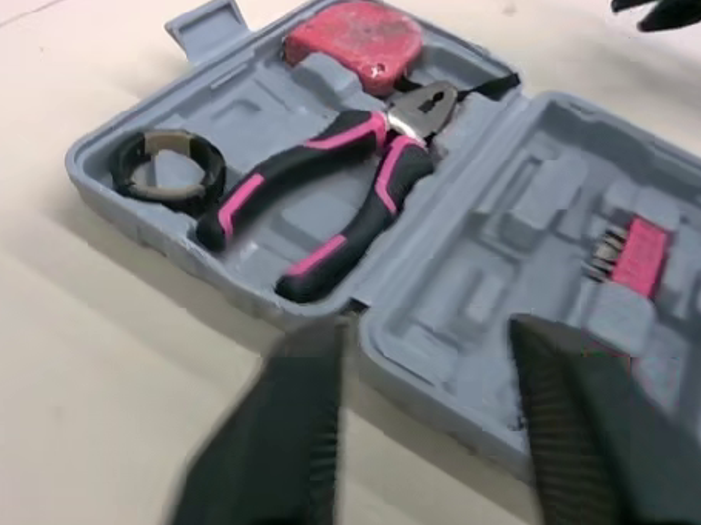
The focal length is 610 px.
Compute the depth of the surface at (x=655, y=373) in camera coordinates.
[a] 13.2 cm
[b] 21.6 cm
b
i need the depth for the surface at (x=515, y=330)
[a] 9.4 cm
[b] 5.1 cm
a
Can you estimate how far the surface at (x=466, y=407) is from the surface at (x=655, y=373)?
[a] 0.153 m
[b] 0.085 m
b
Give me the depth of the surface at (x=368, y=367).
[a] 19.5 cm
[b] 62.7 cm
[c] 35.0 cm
a
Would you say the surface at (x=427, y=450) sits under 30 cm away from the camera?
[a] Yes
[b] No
a
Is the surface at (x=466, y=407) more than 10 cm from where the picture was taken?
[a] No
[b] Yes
b
